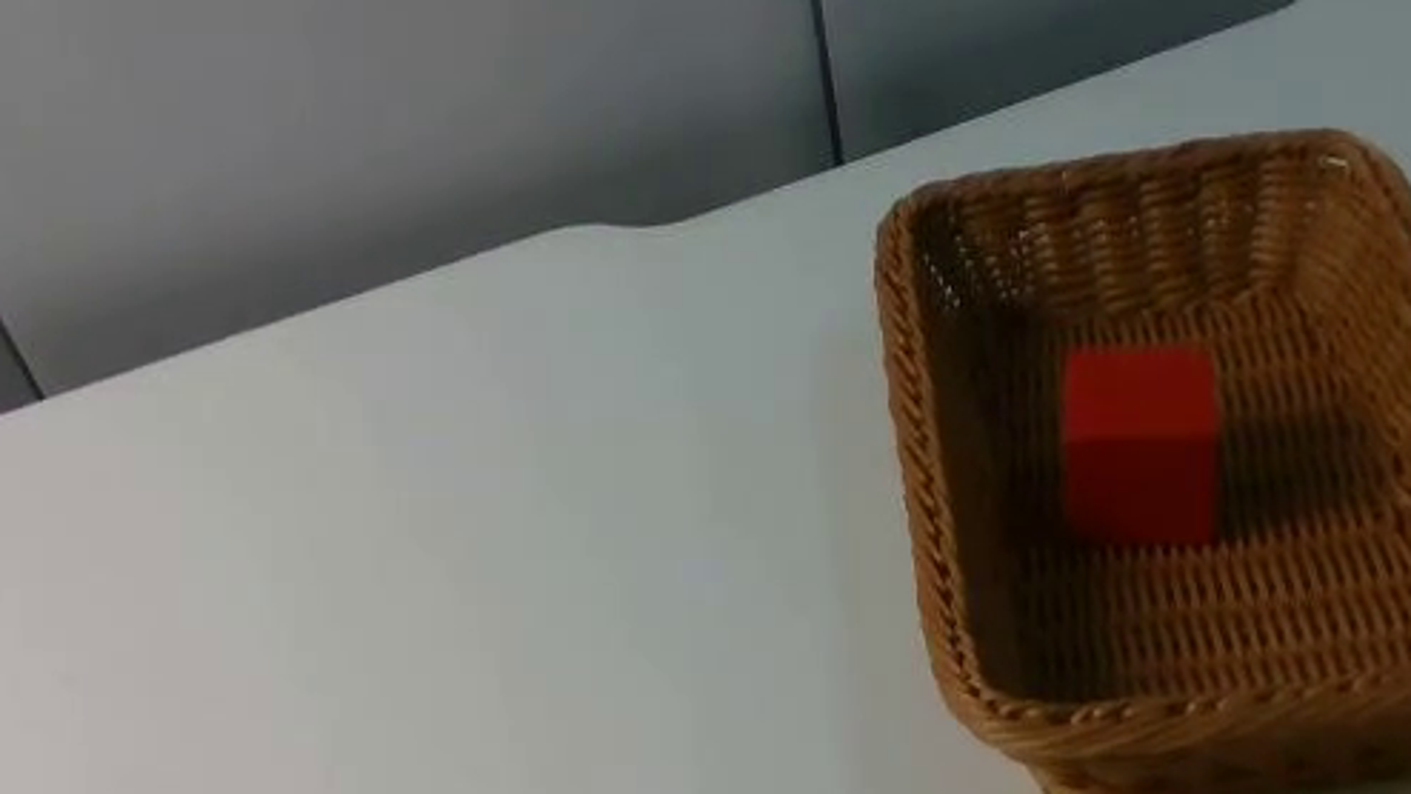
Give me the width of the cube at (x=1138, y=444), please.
A gripper closing on the cube at (x=1138, y=444) needs an opening of about 0.052 m.

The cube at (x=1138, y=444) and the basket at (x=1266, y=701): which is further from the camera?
Looking at the cube at (x=1138, y=444) and the basket at (x=1266, y=701), the one further back is the cube.

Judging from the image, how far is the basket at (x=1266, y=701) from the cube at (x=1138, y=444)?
From the basket at (x=1266, y=701) to the cube at (x=1138, y=444) it is 0.124 m.

